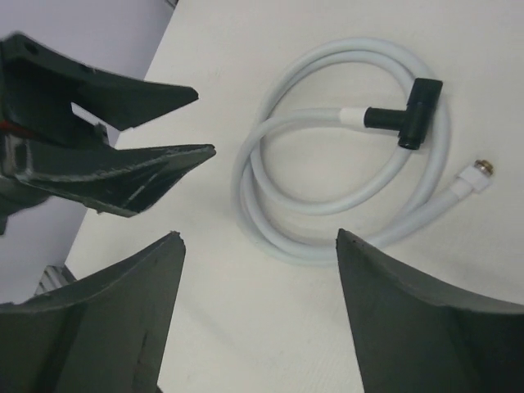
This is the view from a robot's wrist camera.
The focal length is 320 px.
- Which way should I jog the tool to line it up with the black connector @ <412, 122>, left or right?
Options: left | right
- right
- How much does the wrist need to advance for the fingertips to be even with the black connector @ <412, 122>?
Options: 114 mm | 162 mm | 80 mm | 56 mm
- 162 mm
